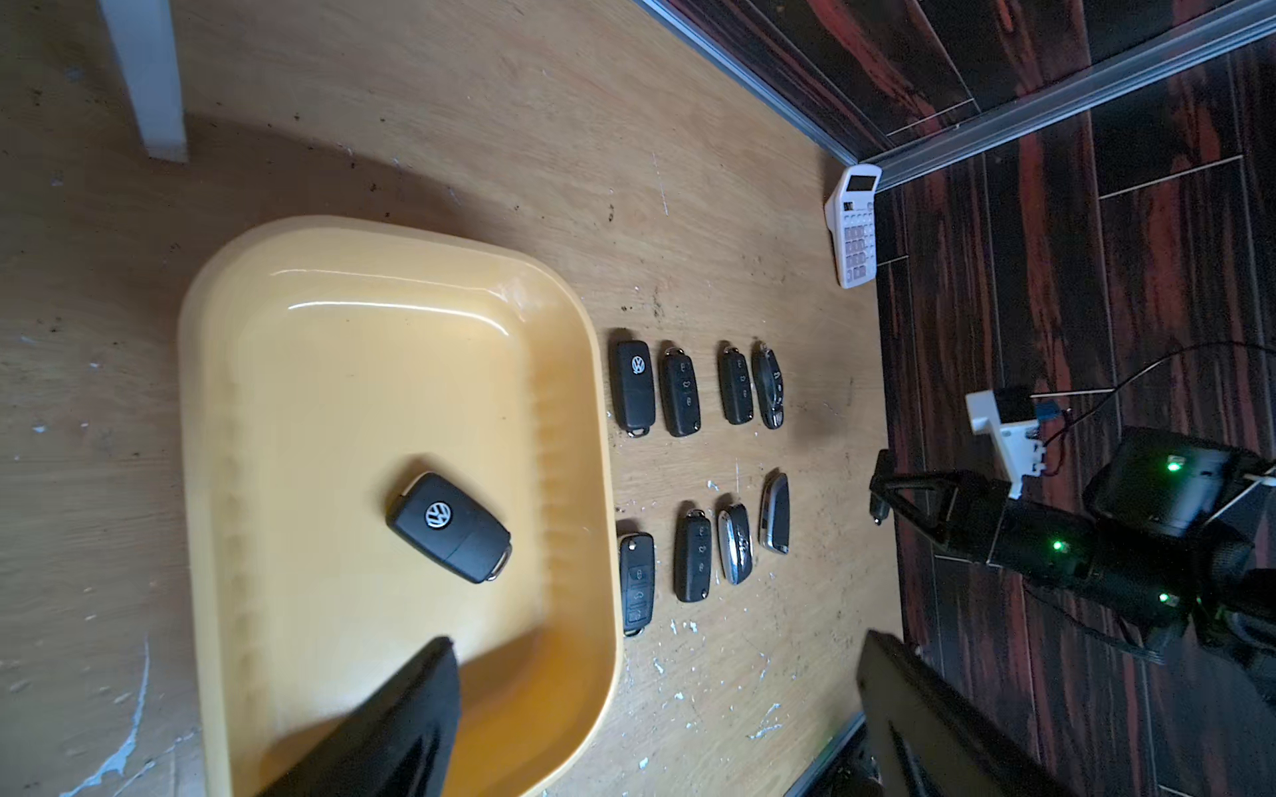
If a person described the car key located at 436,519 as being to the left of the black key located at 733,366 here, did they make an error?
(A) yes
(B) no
B
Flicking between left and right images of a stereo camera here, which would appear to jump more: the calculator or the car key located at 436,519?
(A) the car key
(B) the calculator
A
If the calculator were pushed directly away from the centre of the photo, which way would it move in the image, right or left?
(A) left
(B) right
B
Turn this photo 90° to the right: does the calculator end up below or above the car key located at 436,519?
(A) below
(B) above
A
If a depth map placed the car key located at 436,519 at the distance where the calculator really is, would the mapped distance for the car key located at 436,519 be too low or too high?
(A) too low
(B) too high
B
